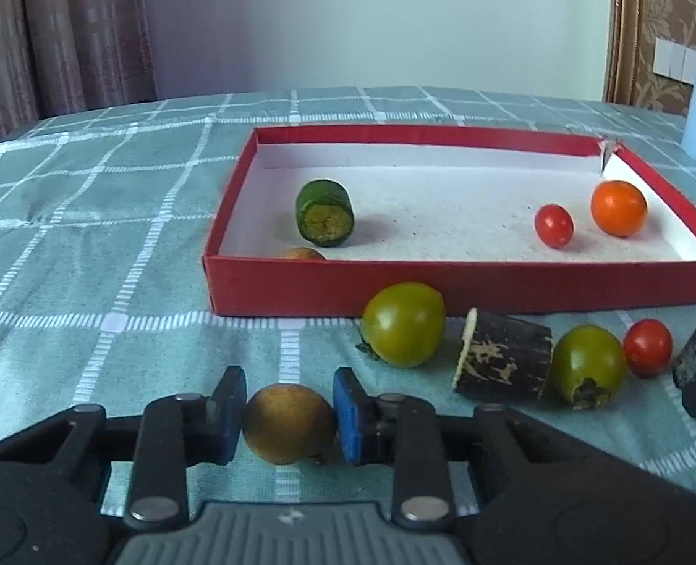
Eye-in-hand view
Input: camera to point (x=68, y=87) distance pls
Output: 80.3 centimetres
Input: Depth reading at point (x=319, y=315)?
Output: 21.3 centimetres
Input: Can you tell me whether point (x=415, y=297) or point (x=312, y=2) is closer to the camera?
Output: Point (x=415, y=297)
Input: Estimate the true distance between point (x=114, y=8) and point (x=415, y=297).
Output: 122.6 centimetres
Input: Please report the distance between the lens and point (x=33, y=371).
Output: 17.5 centimetres
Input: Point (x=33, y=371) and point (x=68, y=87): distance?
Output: 90.6 centimetres
